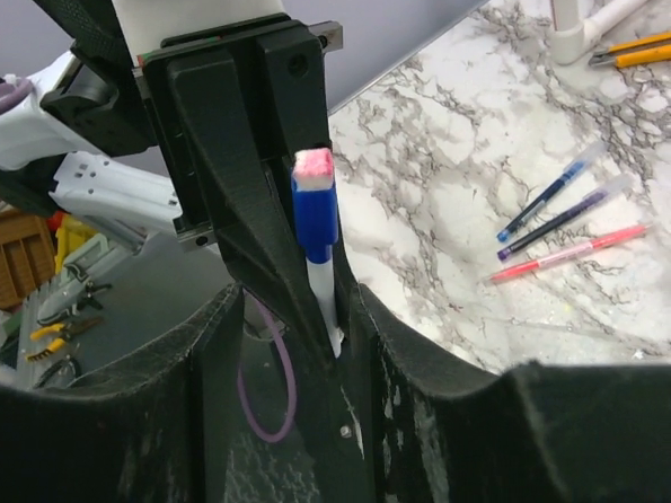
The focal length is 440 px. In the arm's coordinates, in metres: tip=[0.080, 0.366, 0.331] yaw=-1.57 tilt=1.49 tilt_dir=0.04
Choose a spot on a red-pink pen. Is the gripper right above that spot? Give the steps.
Red-pink pen: pixel (609, 239)
Spot straight below the gripper: (313, 309)
Error right in the picture ≈ 0.154 m
Error up in the picture ≈ 0.154 m
Picture right, in the arm's axes = (cos(yaw), sin(yaw)) = (cos(-1.57), sin(-1.57)) = (0.001, -1.000)
Picture up, in the arm's axes = (-sin(yaw), cos(yaw)) = (1.000, 0.001)
Move = error right · picture right + error up · picture up = 0.154 · (0.001, -1.000) + 0.154 · (1.000, 0.001) = (0.154, -0.154) m
Goal = tip + move = (0.080, 0.366) + (0.154, -0.154) = (0.234, 0.212) m
Length of the move = √(0.154² + (-0.154)²) = 0.218 m
Lined up (within 0.02 m)? 0.218 ≥ 0.02, so no
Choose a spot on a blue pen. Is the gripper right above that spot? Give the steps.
Blue pen: pixel (597, 149)
Spot straight below the gripper: (313, 309)
Error right in the picture ≈ 0.179 m
Error up in the picture ≈ 0.256 m
Picture right, in the arm's axes = (cos(yaw), sin(yaw)) = (cos(-1.57), sin(-1.57)) = (0.001, -1.000)
Picture up, in the arm's axes = (-sin(yaw), cos(yaw)) = (1.000, 0.001)
Move = error right · picture right + error up · picture up = 0.179 · (0.001, -1.000) + 0.256 · (1.000, 0.001) = (0.256, -0.179) m
Goal = tip + move = (0.080, 0.366) + (0.256, -0.179) = (0.336, 0.187) m
Length of the move = √(0.256² + (-0.179)²) = 0.312 m
Lined up (within 0.02 m)? 0.312 ≥ 0.02, so no
